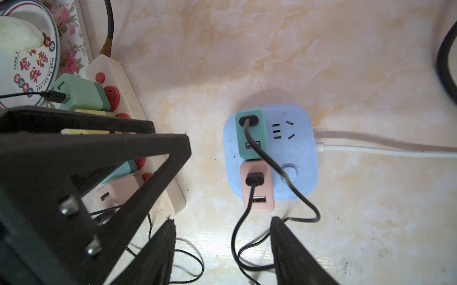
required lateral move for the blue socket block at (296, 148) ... right
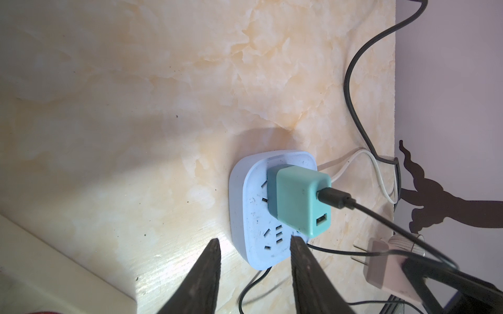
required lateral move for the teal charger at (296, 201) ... right
